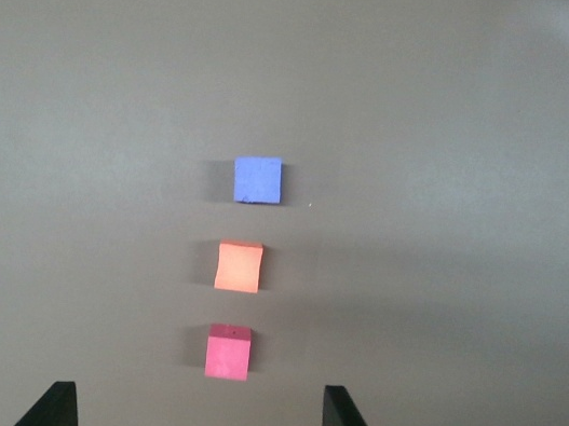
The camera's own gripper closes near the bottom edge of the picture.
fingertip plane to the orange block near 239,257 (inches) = 16.1
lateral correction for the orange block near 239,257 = right
